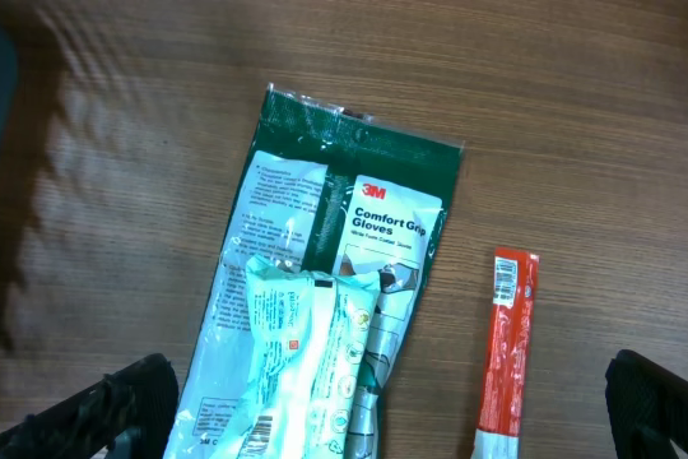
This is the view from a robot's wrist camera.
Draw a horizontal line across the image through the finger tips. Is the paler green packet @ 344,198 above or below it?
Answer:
Above.
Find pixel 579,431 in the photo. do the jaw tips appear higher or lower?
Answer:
Higher.
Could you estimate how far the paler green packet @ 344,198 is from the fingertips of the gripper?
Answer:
About 18.7 centimeters.
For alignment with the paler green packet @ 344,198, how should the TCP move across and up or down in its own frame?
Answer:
Left 3.1 centimeters and down 2.8 centimeters.
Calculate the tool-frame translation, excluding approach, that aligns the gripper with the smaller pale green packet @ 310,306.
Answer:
Left 4.7 centimeters and down 7.1 centimeters.
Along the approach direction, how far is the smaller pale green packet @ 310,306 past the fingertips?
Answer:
About 12.3 centimeters.
